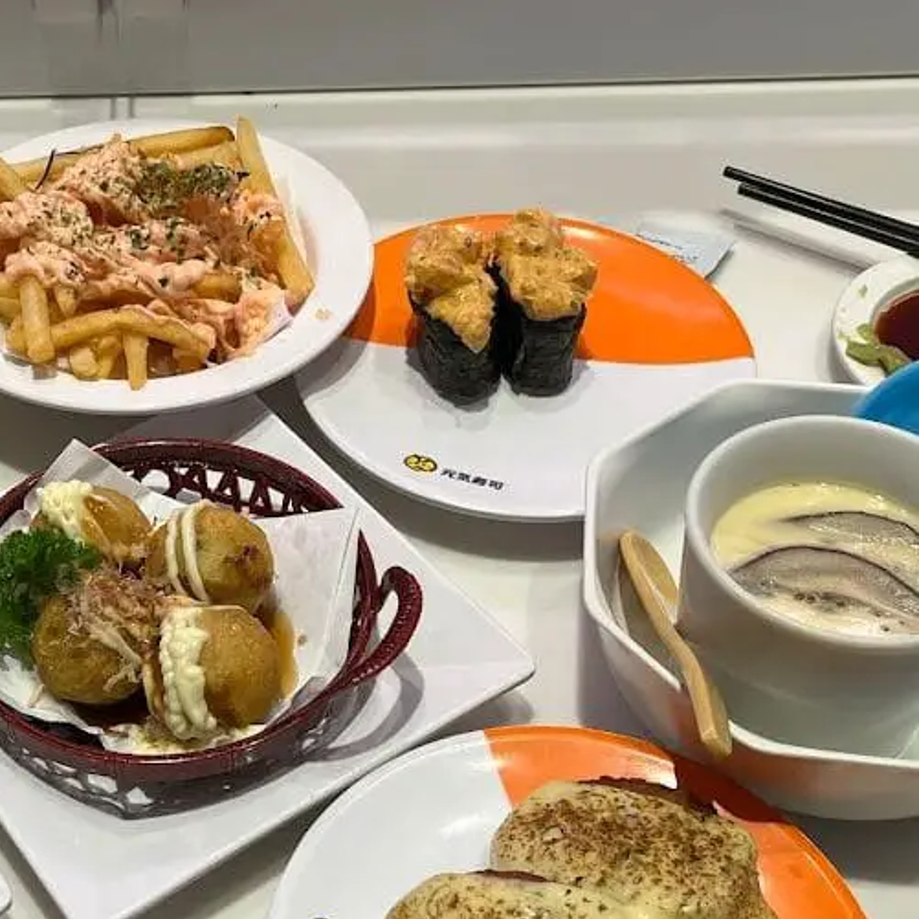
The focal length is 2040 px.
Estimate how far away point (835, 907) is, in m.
0.536
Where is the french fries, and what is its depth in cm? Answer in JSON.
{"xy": [129, 288], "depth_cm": 67.5}
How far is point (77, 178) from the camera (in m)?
0.701
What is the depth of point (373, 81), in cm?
81.7
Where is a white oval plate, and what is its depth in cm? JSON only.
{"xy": [184, 391], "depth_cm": 65.7}
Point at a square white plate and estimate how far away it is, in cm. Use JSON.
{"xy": [204, 835], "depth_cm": 56.2}
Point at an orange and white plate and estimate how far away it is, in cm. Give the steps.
Location: (518, 431)
Opposite edges: (327, 435), (741, 329)
Size in pixels = √((741 - 327)² + (435 - 329)²) = 427 px
Actual size ≈ 14.1 cm
Distance from the camera = focal length × actual size / size in pixels = 2040 × 14.1 / 427 = 67.4 cm
